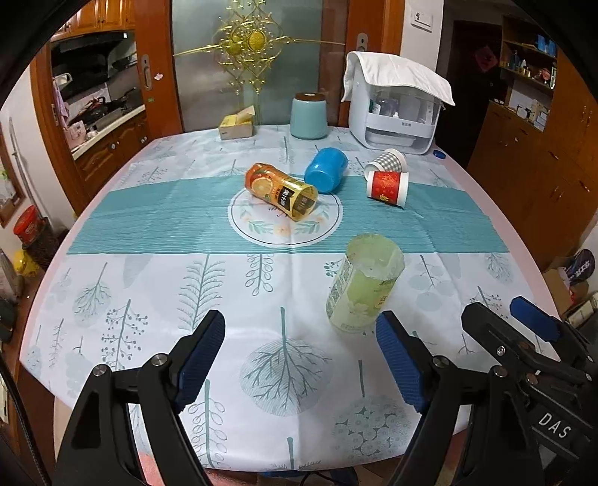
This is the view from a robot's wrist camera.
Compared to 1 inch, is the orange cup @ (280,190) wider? Yes
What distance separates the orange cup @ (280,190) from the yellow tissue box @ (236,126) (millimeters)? 404 millimeters
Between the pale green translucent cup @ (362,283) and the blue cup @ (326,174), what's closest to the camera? The pale green translucent cup
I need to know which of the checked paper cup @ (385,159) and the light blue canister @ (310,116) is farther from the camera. The light blue canister
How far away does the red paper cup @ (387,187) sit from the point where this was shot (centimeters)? 38.3 centimeters
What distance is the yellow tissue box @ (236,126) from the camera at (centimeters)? 59.5 centimeters
